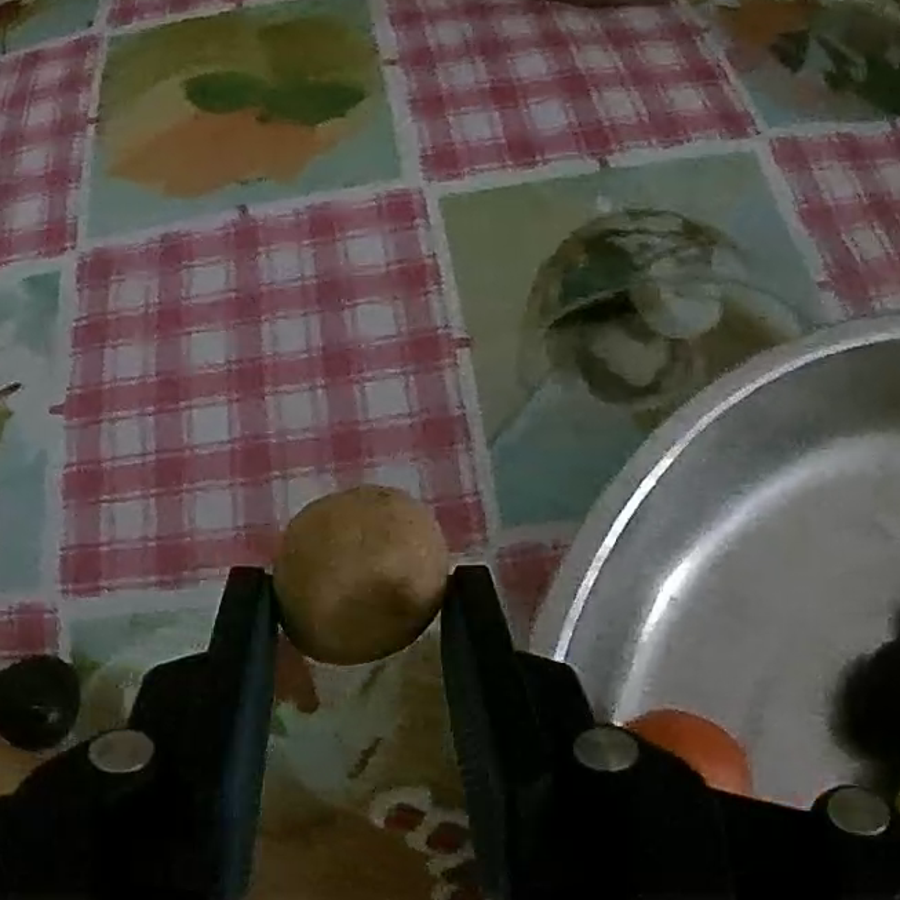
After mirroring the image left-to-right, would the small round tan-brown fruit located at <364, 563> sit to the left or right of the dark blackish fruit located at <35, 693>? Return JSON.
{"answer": "left"}
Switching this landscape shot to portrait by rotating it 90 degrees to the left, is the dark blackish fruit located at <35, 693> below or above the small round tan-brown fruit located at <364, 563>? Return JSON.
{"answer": "below"}
